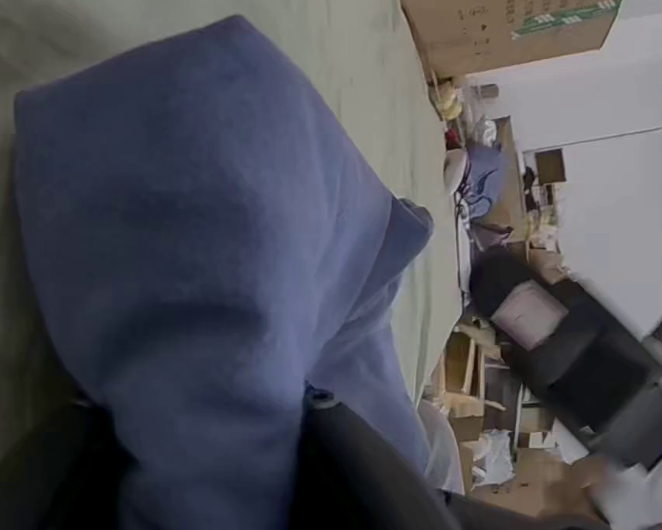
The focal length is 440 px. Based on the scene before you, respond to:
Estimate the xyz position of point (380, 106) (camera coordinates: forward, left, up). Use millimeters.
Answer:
(382, -49, 140)

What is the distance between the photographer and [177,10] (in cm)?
13.0

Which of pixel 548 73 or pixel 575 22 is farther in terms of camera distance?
pixel 548 73

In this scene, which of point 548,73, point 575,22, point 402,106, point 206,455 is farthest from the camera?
point 548,73

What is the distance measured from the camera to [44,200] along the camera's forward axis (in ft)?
0.238

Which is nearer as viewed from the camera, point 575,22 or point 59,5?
point 59,5

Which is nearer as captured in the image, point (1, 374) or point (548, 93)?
point (1, 374)

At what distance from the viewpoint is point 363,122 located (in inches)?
12.73

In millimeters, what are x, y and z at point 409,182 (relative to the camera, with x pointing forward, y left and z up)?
(473, -87, 86)

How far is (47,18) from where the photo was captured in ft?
0.268

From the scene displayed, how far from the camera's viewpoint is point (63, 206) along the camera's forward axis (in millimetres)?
73

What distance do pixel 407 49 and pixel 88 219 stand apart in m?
0.637

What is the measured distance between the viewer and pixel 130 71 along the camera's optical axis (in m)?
0.073

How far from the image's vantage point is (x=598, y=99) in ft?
8.798

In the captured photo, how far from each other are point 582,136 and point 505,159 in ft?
7.023

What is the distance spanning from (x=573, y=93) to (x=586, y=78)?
6.01 inches

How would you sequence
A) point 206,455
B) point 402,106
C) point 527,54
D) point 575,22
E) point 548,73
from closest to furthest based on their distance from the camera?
point 206,455 < point 402,106 < point 575,22 < point 527,54 < point 548,73

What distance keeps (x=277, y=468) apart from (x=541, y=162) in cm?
329.1

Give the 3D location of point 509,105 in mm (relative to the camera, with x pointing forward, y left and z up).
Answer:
(2905, -1323, 1057)

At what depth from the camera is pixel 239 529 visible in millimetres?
73

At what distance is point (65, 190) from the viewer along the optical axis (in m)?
0.072

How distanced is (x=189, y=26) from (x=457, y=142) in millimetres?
975
